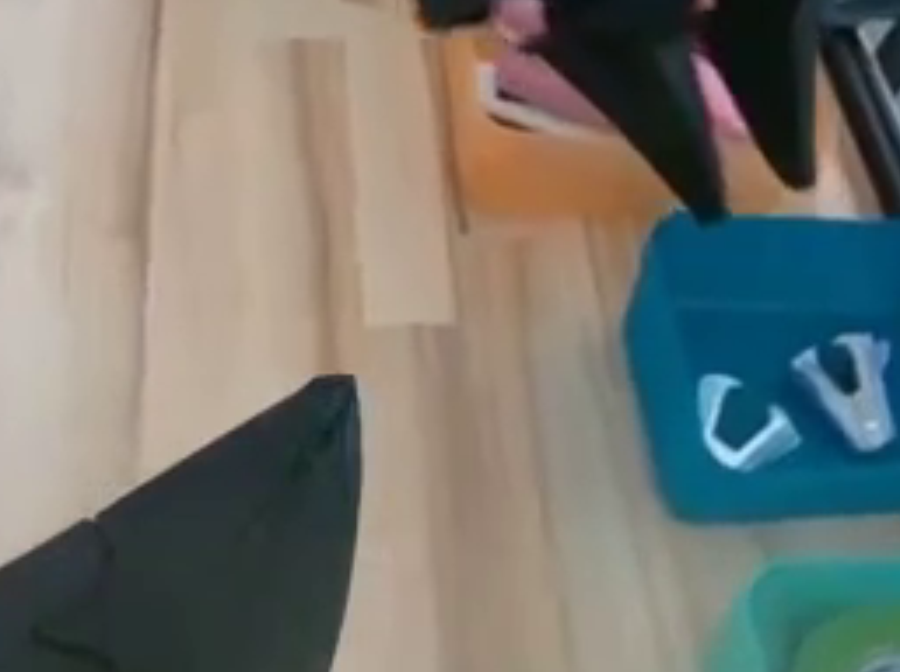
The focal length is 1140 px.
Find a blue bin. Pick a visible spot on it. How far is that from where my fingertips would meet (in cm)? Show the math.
Where the fingertips would meet: at (664, 422), depth ~ 10.9 cm
Blue bin: at (761, 285), depth ~ 55.5 cm
Forward = object depth - fingertip depth = 55.5 - 10.9 = 44.6 cm
Right of the fingertips ~ 9.0 cm
Down from the fingertips ~ 0.9 cm
Total distance = sqrt(forward**2 + right**2 + down**2) = sqrt(44.6**2 + 9.0**2 + 0.9**2) = 45.5 cm
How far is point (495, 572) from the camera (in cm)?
45.6
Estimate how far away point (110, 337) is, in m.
0.470
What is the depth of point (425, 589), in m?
0.444
